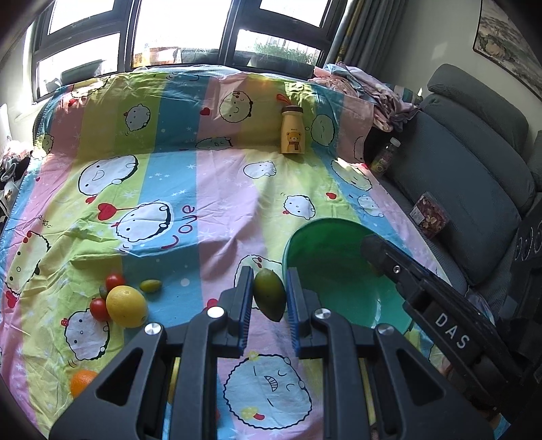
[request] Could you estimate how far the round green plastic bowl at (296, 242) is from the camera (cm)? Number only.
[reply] 29.0
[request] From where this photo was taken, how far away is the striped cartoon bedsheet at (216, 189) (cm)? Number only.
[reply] 39.3
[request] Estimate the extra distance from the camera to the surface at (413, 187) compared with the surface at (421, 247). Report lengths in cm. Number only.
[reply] 14.0
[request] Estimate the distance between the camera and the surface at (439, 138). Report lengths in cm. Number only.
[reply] 56.5
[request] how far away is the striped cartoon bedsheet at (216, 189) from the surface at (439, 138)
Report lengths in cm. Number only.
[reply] 82.1
